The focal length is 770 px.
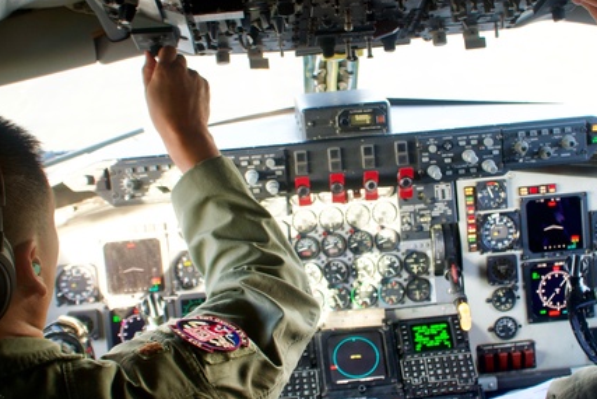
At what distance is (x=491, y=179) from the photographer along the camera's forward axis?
10.6 feet

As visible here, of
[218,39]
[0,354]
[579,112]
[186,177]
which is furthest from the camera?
[579,112]

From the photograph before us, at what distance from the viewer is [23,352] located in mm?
1171

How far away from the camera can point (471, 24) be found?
7.01 feet

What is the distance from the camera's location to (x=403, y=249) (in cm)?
329

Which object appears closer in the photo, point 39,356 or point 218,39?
point 39,356

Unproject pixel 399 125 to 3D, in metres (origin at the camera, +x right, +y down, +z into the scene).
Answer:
(0.42, -0.30, 3.14)

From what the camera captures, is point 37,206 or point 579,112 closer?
point 37,206

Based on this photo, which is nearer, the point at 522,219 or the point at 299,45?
the point at 299,45

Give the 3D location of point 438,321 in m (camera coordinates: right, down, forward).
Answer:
(0.61, 0.53, 3.32)

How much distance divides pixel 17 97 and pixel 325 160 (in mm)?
1374

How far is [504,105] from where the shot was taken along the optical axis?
130 inches

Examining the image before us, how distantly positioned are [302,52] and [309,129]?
802 millimetres

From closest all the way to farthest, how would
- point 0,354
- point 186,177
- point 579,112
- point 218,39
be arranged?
point 0,354
point 186,177
point 218,39
point 579,112

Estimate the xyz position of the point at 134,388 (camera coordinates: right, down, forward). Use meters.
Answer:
(-0.25, 0.29, 1.18)

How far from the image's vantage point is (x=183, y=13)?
182 cm

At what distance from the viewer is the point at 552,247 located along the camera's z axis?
3261 mm

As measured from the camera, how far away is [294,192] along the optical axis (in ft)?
10.1

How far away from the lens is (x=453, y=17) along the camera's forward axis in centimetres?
212

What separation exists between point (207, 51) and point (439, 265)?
5.35 feet

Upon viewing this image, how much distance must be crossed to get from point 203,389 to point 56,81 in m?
2.50

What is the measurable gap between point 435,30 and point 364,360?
5.23 ft

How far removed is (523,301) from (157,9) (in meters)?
2.18
